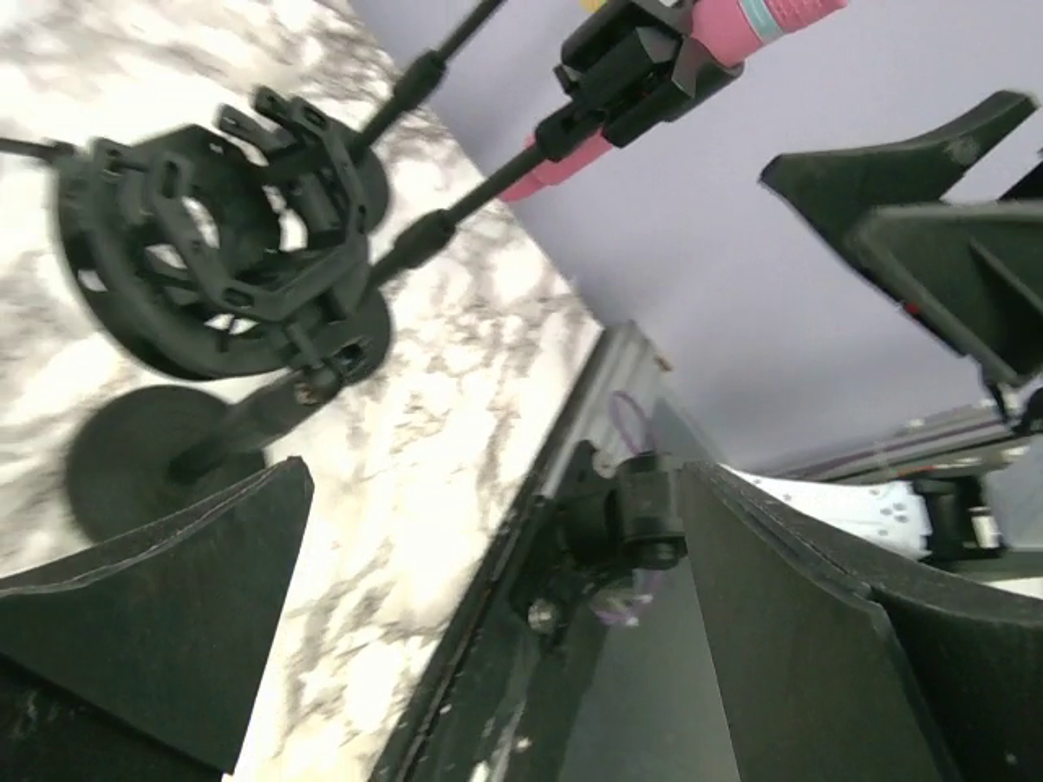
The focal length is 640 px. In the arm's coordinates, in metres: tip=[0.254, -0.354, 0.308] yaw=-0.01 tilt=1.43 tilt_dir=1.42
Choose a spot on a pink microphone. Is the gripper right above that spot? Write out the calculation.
Pink microphone: pixel (734, 28)
Where the gripper would land: (129, 623)
Gap right in the picture ≈ 0.091 m
Gap up in the picture ≈ 0.223 m
Picture right, in the arm's axes = (cos(yaw), sin(yaw)) = (cos(-0.01), sin(-0.01)) = (1.000, -0.010)
Picture up, in the arm's axes = (-sin(yaw), cos(yaw)) = (0.010, 1.000)
Move = gap right × picture right + gap up × picture up = 0.091 × (1.000, -0.010) + 0.223 × (0.010, 1.000) = (0.093, 0.222) m
Target = tip + move = (0.254, -0.354) + (0.093, 0.222) = (0.347, -0.132) m
Distance to move = √(0.093² + 0.222²) = 0.241 m
Lined up (within 0.02 m)? 0.241 ≥ 0.02, so no
